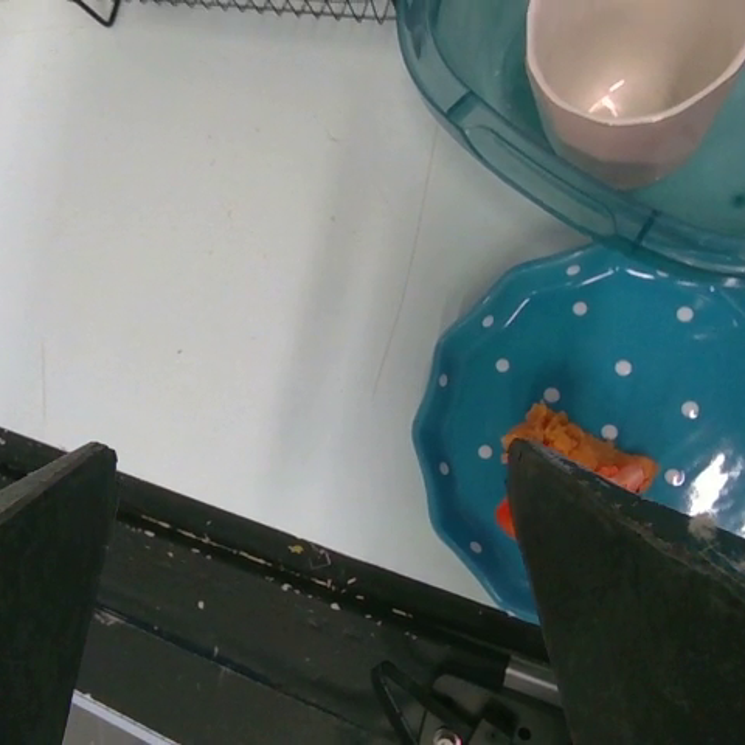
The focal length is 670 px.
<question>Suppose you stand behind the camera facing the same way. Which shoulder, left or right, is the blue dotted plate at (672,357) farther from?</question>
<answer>Left.</answer>
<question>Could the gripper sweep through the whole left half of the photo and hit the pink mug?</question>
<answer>No.</answer>
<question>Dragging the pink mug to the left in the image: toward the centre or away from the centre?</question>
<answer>Toward the centre.</answer>
